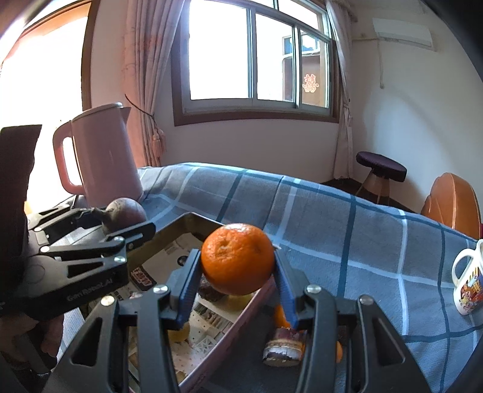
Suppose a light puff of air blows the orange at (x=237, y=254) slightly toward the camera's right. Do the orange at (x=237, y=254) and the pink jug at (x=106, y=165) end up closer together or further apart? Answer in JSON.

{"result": "further apart"}

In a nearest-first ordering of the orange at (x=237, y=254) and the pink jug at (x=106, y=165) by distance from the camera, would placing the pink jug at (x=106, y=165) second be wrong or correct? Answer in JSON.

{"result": "correct"}

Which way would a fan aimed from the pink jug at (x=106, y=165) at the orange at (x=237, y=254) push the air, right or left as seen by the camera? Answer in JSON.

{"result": "right"}

